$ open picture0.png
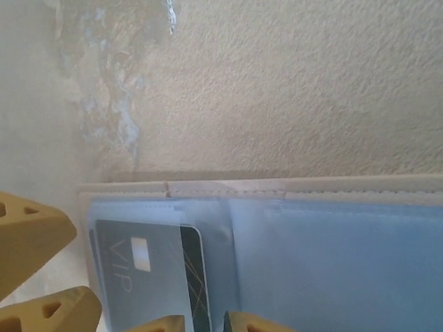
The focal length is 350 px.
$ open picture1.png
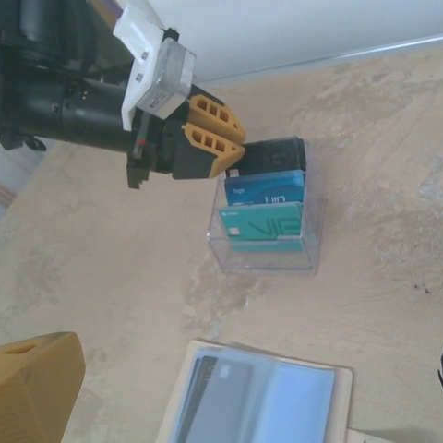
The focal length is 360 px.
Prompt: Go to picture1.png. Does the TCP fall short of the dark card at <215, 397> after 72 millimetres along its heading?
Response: Yes.

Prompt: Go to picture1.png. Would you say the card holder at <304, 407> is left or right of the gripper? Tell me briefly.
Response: Right!

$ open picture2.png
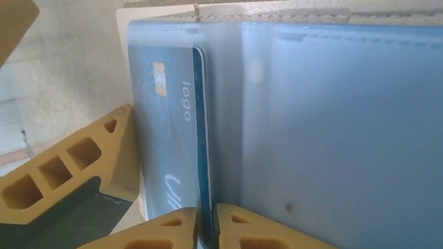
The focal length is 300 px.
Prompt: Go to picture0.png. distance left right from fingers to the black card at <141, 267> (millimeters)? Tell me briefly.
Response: Close to 23 millimetres left.

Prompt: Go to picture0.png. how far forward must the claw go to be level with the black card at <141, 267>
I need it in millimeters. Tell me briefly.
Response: Approximately 31 millimetres.

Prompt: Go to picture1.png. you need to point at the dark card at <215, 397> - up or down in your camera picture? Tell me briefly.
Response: Down, toward the dark card at <215, 397>.

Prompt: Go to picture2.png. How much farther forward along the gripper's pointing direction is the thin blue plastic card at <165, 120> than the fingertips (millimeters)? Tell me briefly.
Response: Around 22 millimetres forward.

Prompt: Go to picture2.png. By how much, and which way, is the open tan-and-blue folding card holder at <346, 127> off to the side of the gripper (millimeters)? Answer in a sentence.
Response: It comes to 27 millimetres right.

